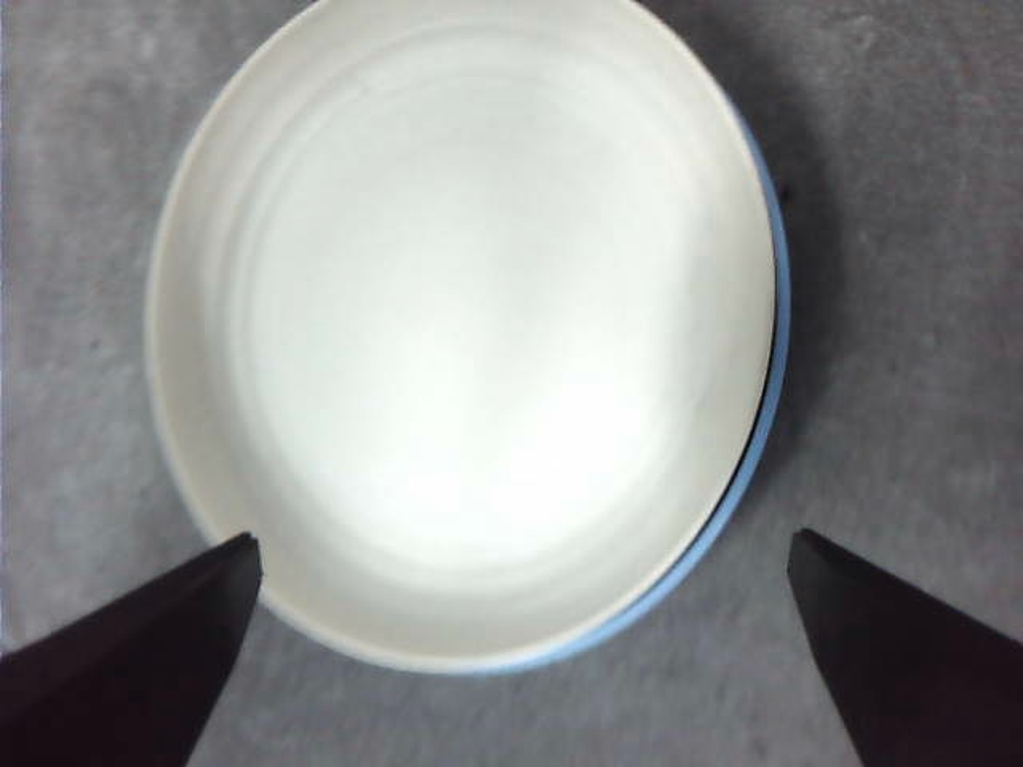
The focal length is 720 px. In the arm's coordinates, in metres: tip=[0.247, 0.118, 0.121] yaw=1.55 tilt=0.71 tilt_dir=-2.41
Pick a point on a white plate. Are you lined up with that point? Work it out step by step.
White plate: at (459, 320)
Where the gripper would land if it went straight down: (672, 526)
Offset right in the picture ≈ -0.073 m
Offset up in the picture ≈ 0.062 m
Picture right, in the arm's axes = (cos(yaw), sin(yaw)) = (cos(1.55), sin(1.55)) = (0.021, 1.000)
Picture up, in the arm's axes = (-sin(yaw), cos(yaw)) = (-1.000, 0.021)
Move = offset right * picture right + offset up * picture up = -0.073 * (0.021, 1.000) + 0.062 * (-1.000, 0.021) = (-0.064, -0.072) m
Goal = tip + move = (0.247, 0.118) + (-0.064, -0.072) = (0.183, 0.046) m
Distance to move = sqrt((-0.064)^2 + (-0.072)^2) = 0.096 m
Lined up (within 0.02 m)? 0.096 >= 0.02, so no
